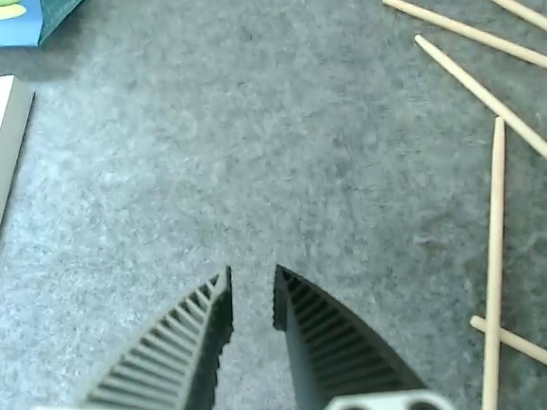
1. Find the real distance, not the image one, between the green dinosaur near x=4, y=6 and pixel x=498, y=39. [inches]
approximately 13.4 in
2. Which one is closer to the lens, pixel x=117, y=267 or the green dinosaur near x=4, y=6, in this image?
pixel x=117, y=267
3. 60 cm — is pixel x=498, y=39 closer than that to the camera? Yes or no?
yes
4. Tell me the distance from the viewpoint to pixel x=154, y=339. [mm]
approximately 96 mm
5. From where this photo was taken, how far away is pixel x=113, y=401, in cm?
approximately 7.9 cm
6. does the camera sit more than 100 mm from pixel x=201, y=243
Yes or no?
yes
